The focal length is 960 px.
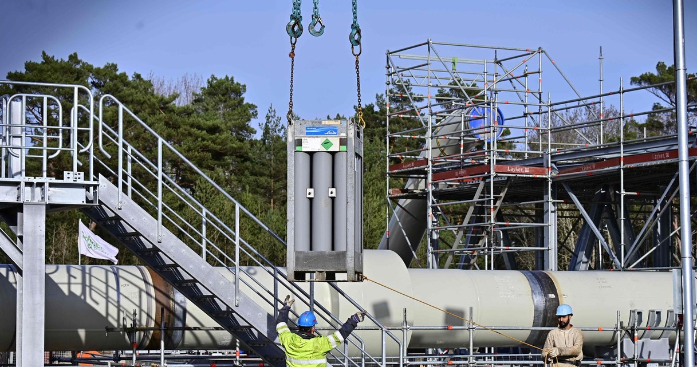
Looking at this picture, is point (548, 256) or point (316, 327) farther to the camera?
point (548, 256)

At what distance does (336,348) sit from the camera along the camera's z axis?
1383 cm

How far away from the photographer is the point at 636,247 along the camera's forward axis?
21.0m

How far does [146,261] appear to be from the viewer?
42.2 feet

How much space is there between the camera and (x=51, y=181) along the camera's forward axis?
1163 centimetres

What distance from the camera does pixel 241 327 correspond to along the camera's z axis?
1312 centimetres

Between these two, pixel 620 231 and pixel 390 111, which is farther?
pixel 390 111

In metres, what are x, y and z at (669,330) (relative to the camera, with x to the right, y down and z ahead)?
(5.55, 2.54, 16.55)

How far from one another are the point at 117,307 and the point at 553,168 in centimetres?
1310

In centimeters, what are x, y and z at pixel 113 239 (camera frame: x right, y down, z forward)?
(-1049, 250, 4271)

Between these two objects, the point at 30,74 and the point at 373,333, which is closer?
the point at 373,333

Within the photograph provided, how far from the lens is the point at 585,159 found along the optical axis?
23.3 metres

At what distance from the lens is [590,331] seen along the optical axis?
53.8 ft

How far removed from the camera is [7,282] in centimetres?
1330

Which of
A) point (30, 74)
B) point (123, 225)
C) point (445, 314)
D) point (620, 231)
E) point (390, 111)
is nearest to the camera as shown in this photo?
point (123, 225)

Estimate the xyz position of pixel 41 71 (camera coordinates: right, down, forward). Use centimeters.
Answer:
(-1506, -548, 4705)

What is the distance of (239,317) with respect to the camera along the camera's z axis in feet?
42.2

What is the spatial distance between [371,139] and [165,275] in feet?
143

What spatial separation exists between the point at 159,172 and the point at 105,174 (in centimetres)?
3228

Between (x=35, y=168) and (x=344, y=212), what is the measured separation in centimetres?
2856

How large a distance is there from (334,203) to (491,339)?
555 cm

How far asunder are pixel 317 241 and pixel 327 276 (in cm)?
44

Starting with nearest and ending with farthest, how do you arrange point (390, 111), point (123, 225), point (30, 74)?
point (123, 225) → point (30, 74) → point (390, 111)
